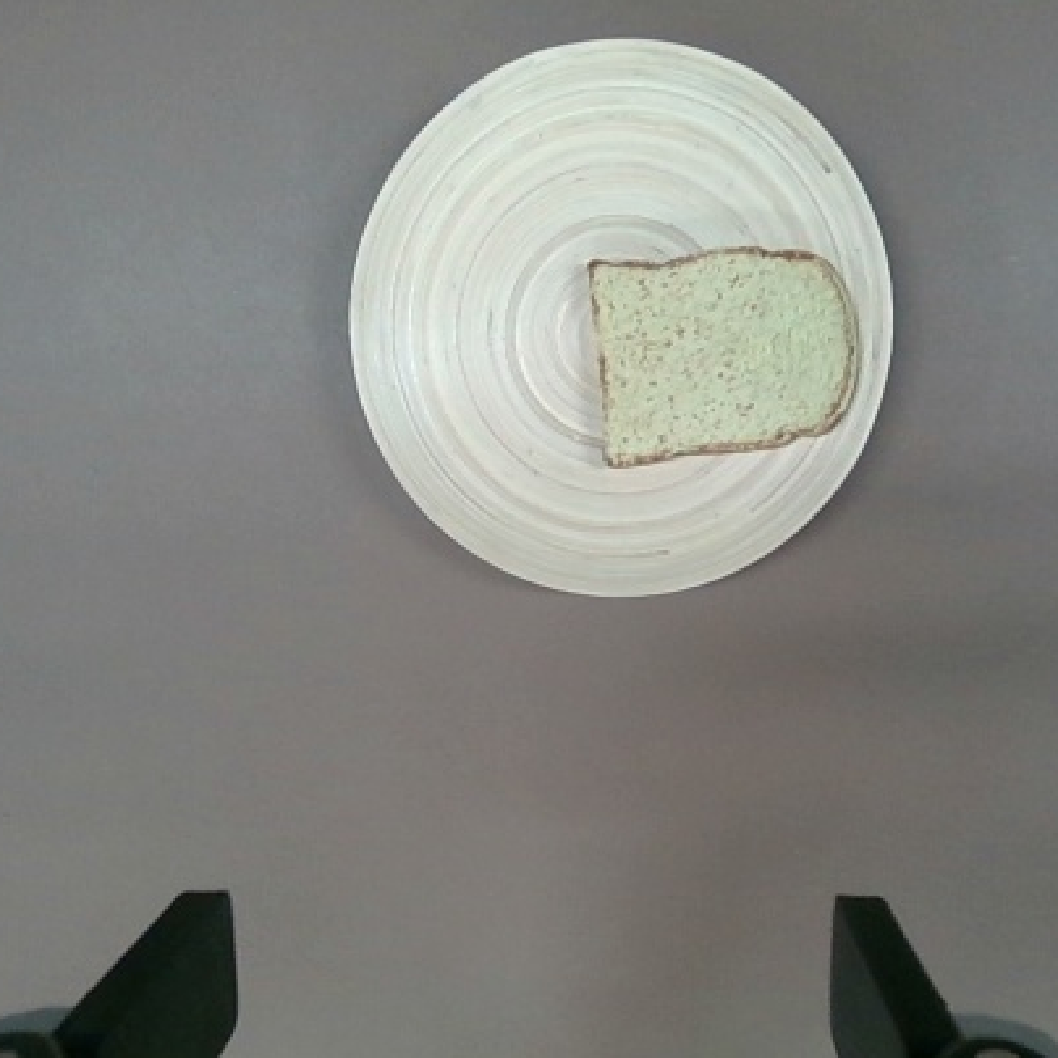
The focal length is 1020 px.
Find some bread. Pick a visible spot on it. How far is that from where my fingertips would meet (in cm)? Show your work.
Where the fingertips would meet: at (533, 955), depth ~ 16.4 cm
Bread: at (726, 349), depth ~ 56.5 cm
Ahead = object depth - fingertip depth = 56.5 - 16.4 = 40.1 cm
Right of the fingertips ~ 8.2 cm
Down from the fingertips ~ -18.6 cm
Total distance = sqrt(ahead**2 + right**2 + down**2) = sqrt(40.1**2 + 8.2**2 + (-18.6)**2) = 45.0 cm
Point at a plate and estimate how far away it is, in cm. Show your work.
Location: (585, 153)
Edges: (621, 40), (621, 595)
Size in the image = 595 - 40 = 555 px
Physical size ~ 30.4 cm
Distance from the camera = focal length * physical size / size in the image = 1020 * 30.4 / 555 = 55.9 cm
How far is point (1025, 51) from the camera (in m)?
0.56
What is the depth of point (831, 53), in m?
0.57
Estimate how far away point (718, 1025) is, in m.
0.68
